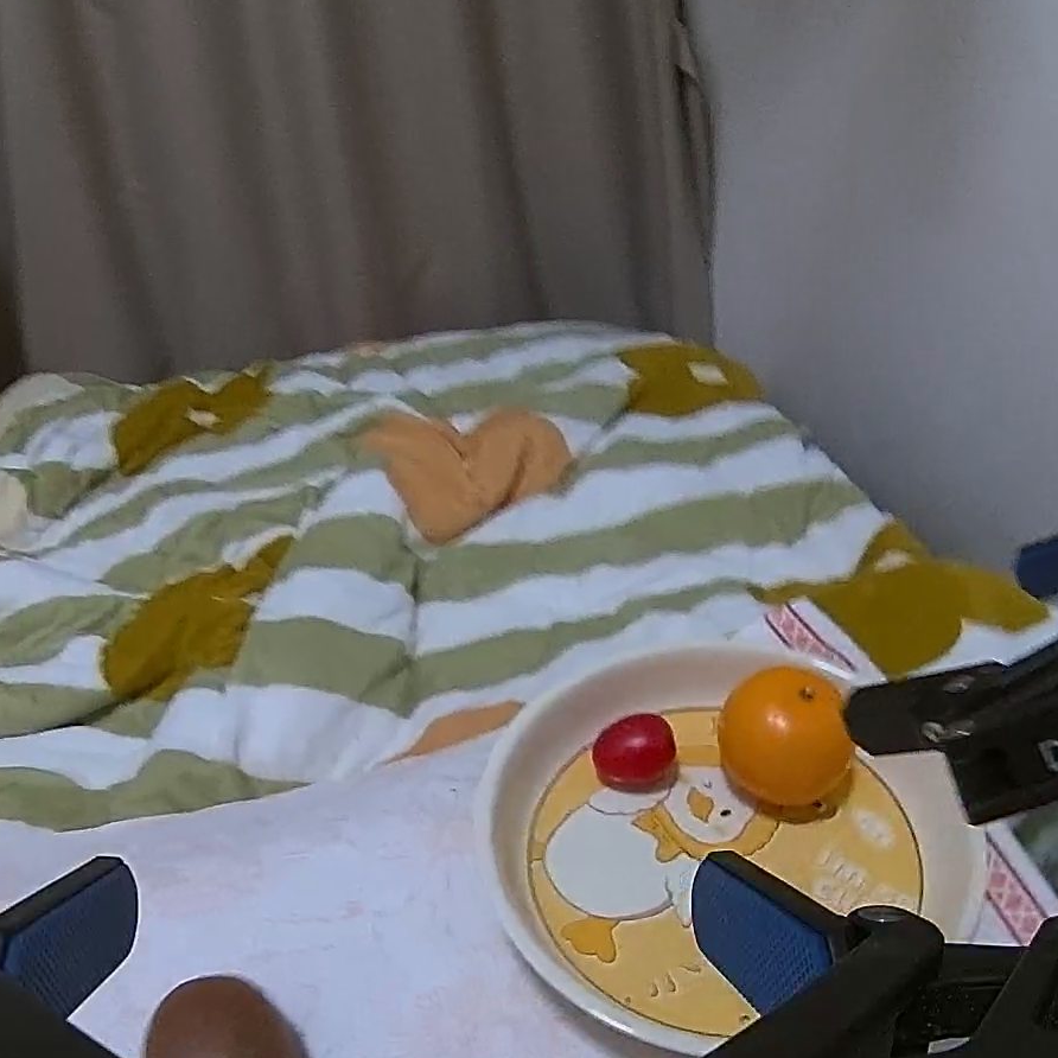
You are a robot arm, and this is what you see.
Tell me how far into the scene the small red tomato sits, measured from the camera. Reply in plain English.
35.4cm, roughly.
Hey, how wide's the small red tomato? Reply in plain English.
That'd be about 3.5cm.
